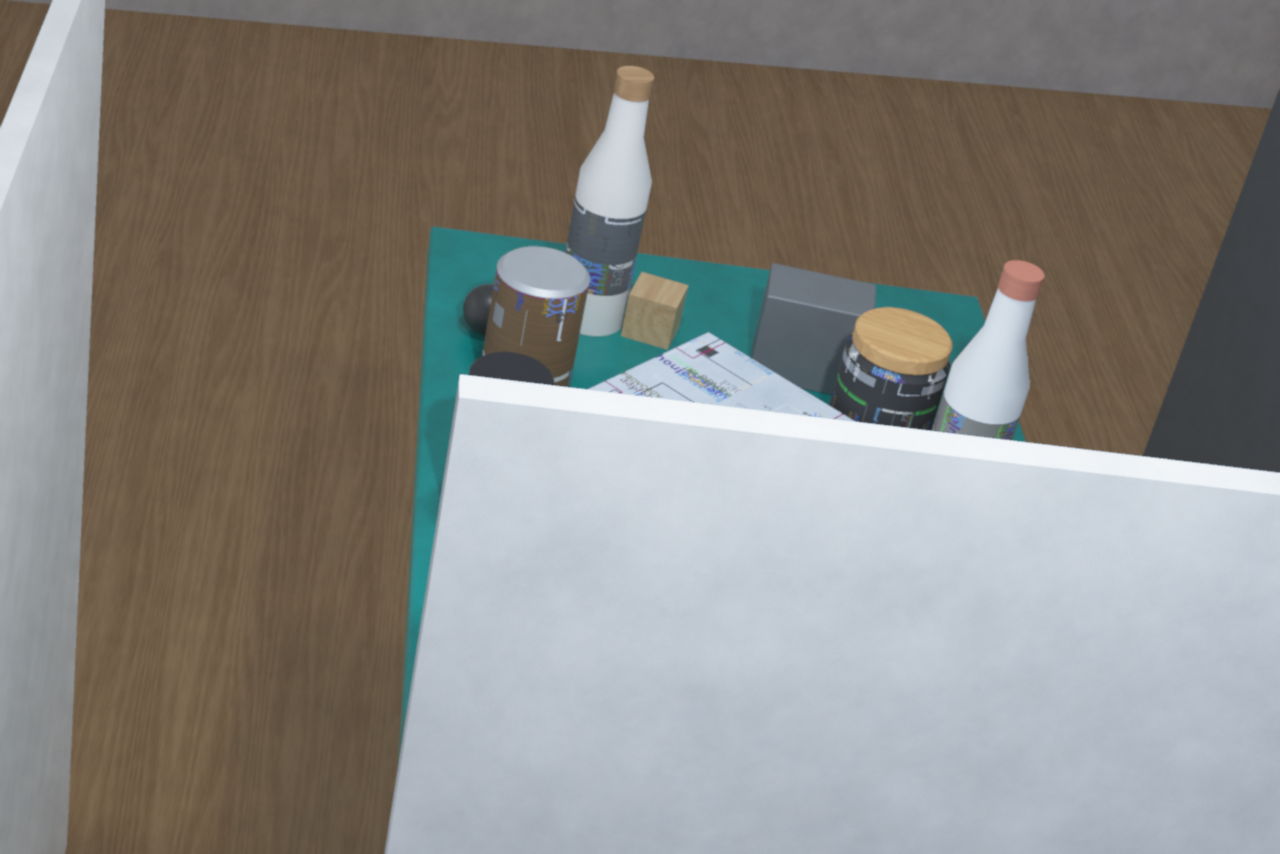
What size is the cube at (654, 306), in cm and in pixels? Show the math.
Physical span ≈ 5.7 cm
Edge pixels: (644, 342), (663, 278)
Span in pixels = √((663 - 644)² + (342 - 278)²) = 67 px
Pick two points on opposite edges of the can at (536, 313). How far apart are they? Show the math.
Physical span ≈ 7.3 cm
Edge pixels: (490, 305), (581, 322)
Span in pixels = √((581 - 490)² + (322 - 305)²) = 93 px
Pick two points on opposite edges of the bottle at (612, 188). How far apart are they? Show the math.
Physical span ≈ 23.7 cm
Edge pixels: (584, 334), (637, 67)
Span in pixels = √((637 - 584)² + (334 - 67)²) = 272 px
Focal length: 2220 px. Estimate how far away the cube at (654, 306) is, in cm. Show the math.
Distance from the camera = focal length · physical span / span in pixels = 2220 · 5.7 / 67 = 188.9 cm
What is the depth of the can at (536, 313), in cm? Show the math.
Distance from the camera = focal length · physical span / span in pixels = 2220 · 7.3 / 93 = 174.3 cm
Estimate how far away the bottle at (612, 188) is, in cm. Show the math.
Distance from the camera = focal length · physical span / span in pixels = 2220 · 23.7 / 272 = 193.4 cm
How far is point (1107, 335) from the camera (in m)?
3.76
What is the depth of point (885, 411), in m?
1.71
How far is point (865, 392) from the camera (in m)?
1.71
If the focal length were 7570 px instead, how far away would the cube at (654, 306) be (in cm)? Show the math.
Distance from the camera = focal length · physical span / span in pixels = 7570 · 5.7 / 67 = 644.0 cm
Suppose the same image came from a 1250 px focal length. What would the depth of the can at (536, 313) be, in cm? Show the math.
Distance from the camera = focal length · physical span / span in pixels = 1250 · 7.3 / 93 = 98.1 cm
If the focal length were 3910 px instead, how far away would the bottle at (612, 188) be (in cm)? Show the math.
Distance from the camera = focal length · physical span / span in pixels = 3910 · 23.7 / 272 = 340.7 cm
